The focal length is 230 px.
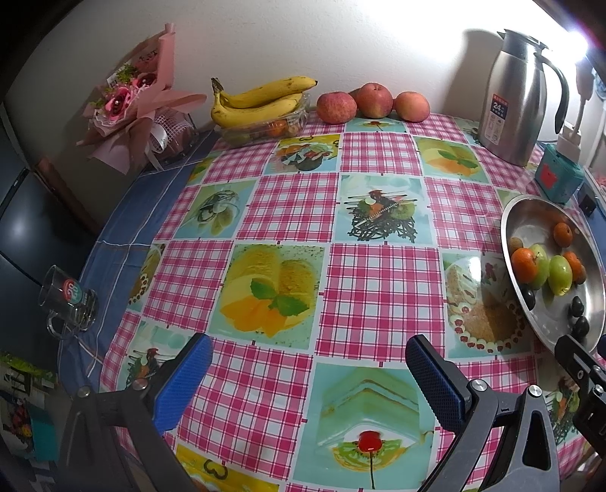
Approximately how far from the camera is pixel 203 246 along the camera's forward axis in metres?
0.299

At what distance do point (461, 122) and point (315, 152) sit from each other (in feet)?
1.181

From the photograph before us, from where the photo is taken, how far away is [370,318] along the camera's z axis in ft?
0.700

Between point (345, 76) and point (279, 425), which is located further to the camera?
point (345, 76)

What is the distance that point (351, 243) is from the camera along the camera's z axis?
25.8 cm

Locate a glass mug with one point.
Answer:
[70,303]

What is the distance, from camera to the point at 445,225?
246mm

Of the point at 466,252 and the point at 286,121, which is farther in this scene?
the point at 286,121

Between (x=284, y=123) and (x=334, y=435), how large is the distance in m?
0.469

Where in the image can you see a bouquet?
(133, 98)

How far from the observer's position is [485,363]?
16.3cm

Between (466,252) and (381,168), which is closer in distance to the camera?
(466,252)

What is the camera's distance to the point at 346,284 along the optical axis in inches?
9.30

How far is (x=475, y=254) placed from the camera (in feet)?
0.719

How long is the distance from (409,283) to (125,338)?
0.375m

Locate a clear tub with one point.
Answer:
(265, 129)

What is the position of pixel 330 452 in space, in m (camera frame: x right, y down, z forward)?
(0.020, 0.158, 0.151)

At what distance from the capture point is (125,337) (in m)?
0.246

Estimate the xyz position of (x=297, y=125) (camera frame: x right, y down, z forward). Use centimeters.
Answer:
(-1.9, -26.7, 38.3)

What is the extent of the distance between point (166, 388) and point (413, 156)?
0.396 metres
